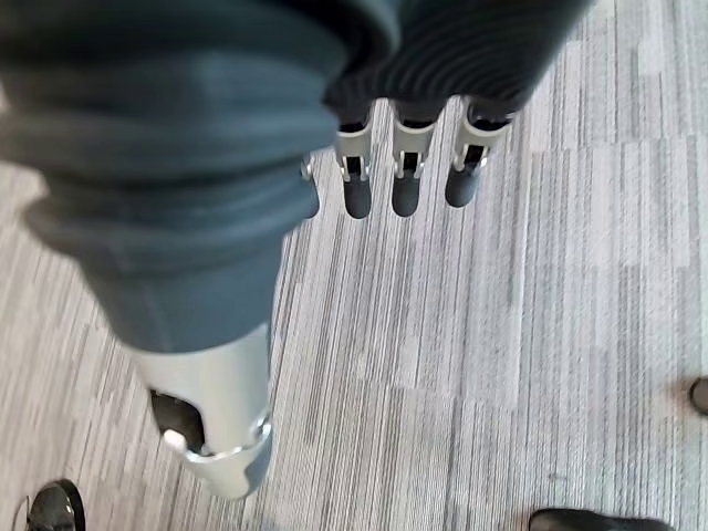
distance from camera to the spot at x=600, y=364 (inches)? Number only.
19.8
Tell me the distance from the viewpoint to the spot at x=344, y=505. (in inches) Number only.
24.0
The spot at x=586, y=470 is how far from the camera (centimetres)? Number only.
48.3
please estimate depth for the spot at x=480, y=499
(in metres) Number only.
0.529
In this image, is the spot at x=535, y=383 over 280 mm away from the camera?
yes
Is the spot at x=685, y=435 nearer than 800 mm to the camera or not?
yes
